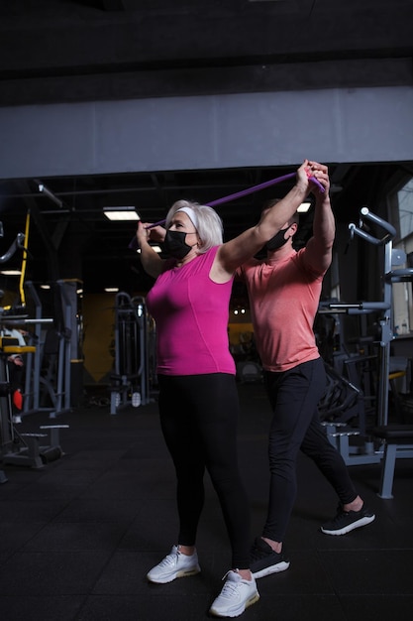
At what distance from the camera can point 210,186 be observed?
798 cm

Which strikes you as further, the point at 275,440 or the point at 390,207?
the point at 390,207

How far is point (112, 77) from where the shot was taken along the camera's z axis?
5230mm

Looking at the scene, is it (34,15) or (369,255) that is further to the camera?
(369,255)

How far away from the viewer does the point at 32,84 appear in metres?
5.27

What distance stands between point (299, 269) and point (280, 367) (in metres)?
0.40

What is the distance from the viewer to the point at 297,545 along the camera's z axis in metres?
2.22

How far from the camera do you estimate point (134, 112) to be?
5.27 m

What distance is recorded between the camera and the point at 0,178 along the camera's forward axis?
17.7ft

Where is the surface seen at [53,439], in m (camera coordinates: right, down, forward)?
(-1.28, 1.08, 4.38)

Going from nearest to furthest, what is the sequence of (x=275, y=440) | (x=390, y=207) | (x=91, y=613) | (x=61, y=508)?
1. (x=91, y=613)
2. (x=275, y=440)
3. (x=61, y=508)
4. (x=390, y=207)

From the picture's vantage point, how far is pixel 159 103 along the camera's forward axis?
17.2 feet

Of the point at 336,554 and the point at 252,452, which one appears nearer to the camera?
the point at 336,554

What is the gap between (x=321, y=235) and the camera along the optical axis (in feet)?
6.29

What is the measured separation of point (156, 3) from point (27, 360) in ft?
16.4

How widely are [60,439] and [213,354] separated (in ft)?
13.5

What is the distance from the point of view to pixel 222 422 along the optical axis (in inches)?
64.5

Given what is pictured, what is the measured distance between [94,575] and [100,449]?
2.80 m

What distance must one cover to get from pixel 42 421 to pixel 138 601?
17.9ft

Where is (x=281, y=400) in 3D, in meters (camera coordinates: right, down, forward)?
(0.30, 0.35, 2.06)

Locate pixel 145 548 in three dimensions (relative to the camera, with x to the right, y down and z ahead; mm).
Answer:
(-264, 1020, 2248)

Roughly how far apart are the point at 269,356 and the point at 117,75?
4172 millimetres

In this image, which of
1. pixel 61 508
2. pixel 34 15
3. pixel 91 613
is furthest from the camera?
pixel 34 15
